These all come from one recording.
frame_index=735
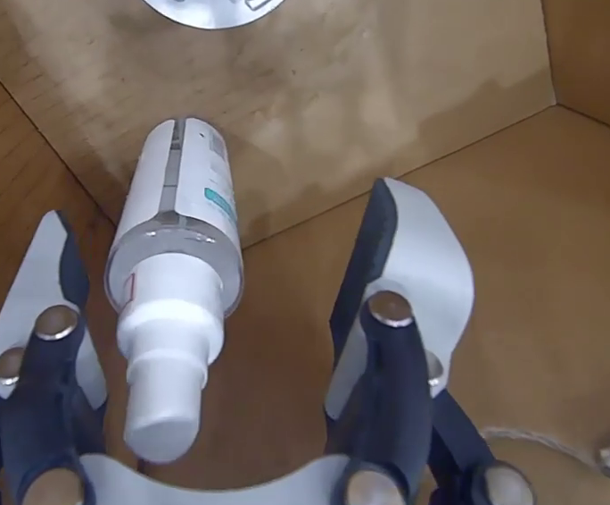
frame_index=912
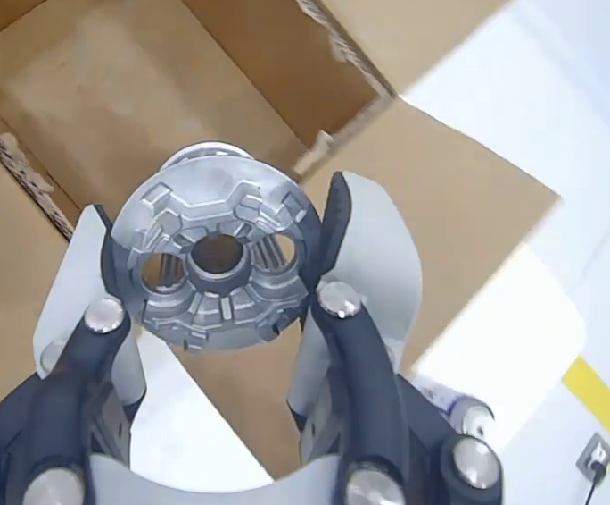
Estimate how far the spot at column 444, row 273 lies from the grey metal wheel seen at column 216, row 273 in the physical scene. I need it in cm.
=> 17.6
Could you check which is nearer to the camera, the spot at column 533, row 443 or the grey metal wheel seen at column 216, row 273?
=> grey metal wheel seen at column 216, row 273
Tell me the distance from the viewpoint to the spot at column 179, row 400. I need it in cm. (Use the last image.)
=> 40.9
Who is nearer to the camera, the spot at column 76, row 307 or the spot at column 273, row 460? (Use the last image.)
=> spot at column 76, row 307
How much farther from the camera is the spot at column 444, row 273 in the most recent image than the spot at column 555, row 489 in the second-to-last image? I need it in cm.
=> 13.5
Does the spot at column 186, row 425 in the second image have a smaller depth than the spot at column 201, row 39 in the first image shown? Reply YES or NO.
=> NO
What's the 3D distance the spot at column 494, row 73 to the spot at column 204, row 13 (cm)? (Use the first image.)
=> 13.6
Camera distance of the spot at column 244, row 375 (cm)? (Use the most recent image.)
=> 24.3
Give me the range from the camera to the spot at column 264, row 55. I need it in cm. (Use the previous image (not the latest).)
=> 17.3
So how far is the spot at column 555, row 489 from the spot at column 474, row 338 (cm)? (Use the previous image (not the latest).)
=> 4.6
